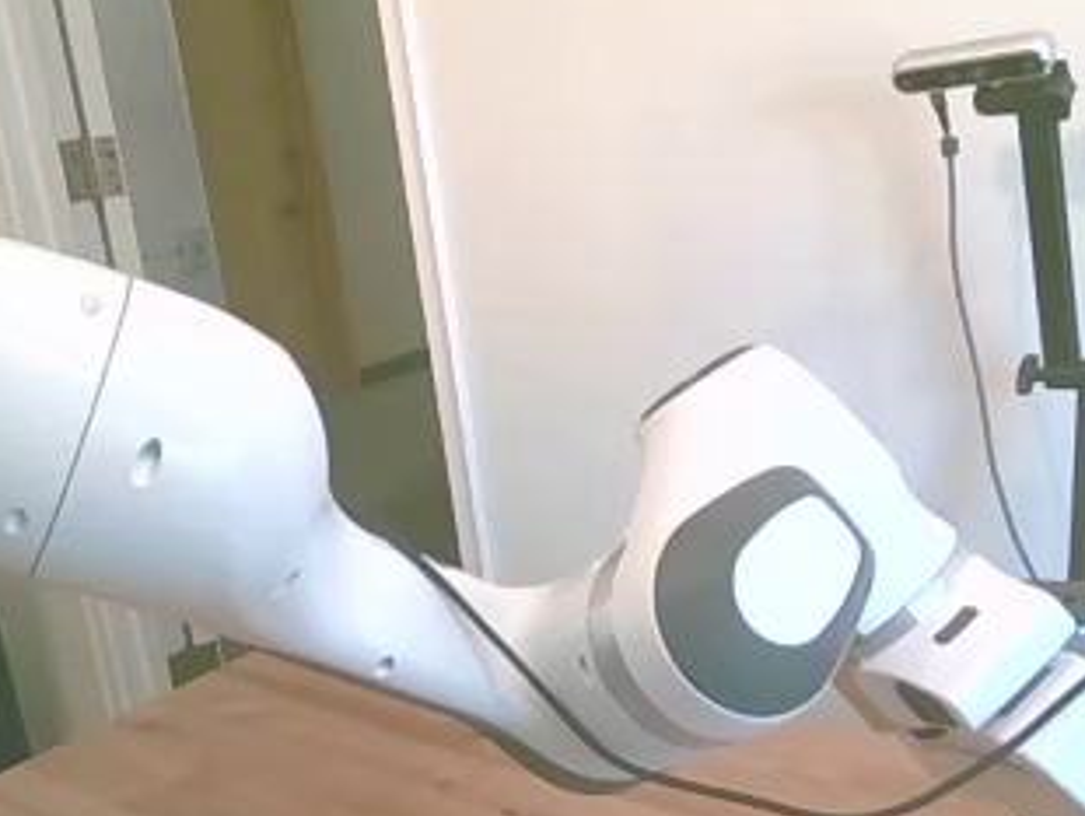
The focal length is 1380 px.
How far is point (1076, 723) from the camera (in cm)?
52.7
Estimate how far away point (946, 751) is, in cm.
65.3
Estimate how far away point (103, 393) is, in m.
0.429
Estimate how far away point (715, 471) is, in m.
0.558
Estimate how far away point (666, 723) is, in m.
0.541
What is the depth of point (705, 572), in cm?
51.5
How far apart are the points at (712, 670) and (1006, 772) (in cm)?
16.8
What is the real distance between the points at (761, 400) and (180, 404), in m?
0.254
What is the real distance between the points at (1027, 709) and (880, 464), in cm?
11.8
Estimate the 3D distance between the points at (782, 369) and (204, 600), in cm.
26.7
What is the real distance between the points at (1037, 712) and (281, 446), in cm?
30.7
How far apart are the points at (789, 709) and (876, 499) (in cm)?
10.8
